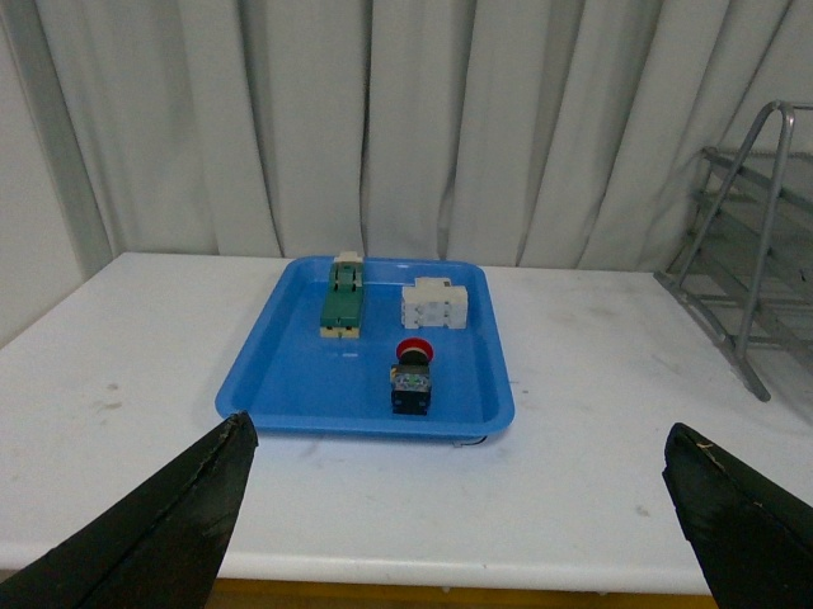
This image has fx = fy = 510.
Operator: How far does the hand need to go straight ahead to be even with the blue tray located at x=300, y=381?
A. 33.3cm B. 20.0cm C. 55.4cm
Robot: A.
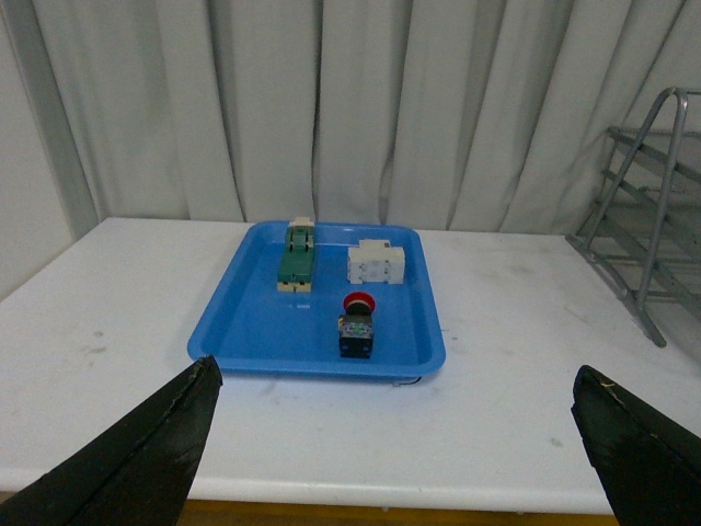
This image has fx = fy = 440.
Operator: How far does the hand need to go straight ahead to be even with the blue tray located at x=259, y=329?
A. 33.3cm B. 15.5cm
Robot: A.
